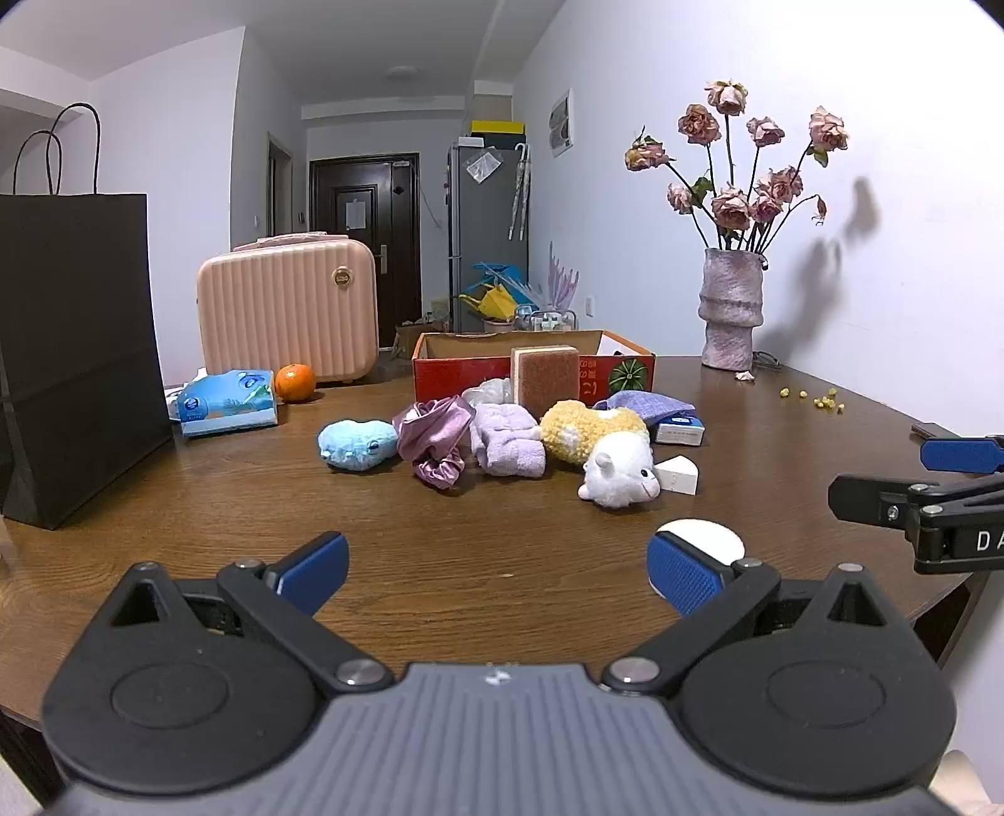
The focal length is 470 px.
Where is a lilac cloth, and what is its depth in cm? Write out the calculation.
Pixel: (507, 445)
Edge pixels: (470, 440), (540, 440)
Span in the image = 540 − 470 = 70 px
True span ≈ 6.9 cm
Distance = focal length × true span / span in the image = 470 × 6.9 / 70 = 46.3 cm
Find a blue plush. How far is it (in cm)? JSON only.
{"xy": [350, 445], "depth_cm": 43.1}
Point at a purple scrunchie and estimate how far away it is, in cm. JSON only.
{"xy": [430, 429], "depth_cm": 40.0}
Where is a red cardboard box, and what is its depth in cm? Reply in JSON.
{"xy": [447, 364], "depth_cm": 59.3}
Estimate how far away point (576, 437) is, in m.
0.423
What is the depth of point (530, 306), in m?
2.718
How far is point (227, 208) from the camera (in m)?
2.327
